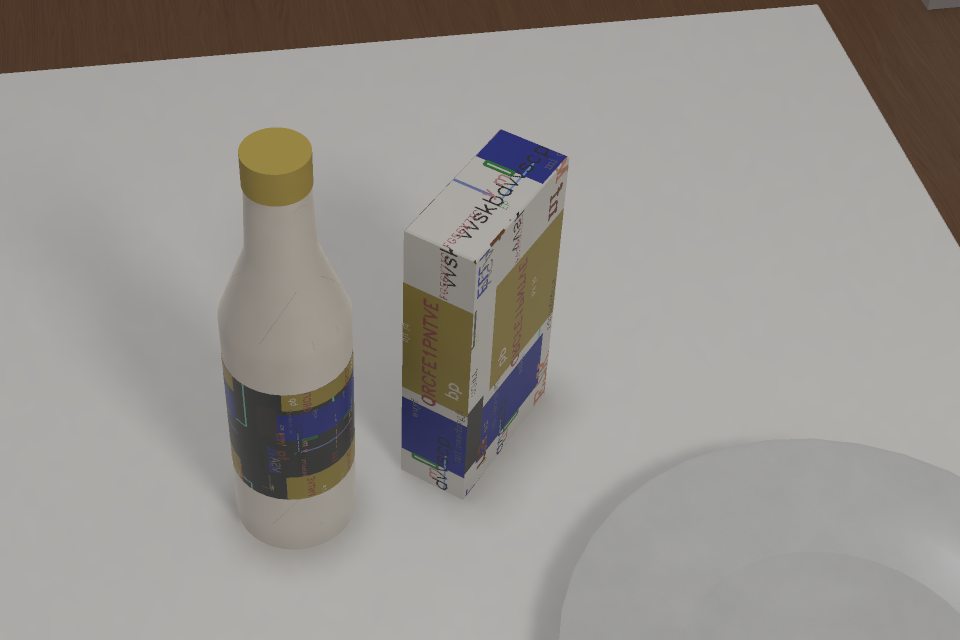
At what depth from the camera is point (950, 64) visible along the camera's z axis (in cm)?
269.8

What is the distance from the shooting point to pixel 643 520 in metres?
0.804

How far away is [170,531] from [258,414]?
0.365 feet

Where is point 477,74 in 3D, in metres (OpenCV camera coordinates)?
(-0.002, -0.163, 1.081)

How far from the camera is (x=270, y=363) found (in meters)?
0.710

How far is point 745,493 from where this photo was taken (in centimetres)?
82.4

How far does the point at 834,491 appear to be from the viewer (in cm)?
82.8

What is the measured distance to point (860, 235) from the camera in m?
0.986

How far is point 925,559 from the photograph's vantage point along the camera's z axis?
0.810 metres

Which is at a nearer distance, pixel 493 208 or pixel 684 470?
pixel 493 208

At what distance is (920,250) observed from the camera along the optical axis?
38.55 inches

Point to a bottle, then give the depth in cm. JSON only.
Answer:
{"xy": [287, 356], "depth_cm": 70.8}

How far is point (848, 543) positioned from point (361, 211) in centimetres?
35.3

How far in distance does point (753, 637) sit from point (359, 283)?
1.016ft

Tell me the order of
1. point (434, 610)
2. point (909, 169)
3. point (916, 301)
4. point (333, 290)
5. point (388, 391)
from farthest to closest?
point (909, 169) → point (916, 301) → point (388, 391) → point (434, 610) → point (333, 290)

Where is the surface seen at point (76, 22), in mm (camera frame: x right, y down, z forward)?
(-662, -488, 2677)

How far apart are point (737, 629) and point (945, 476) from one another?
0.140m

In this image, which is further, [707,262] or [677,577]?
[707,262]
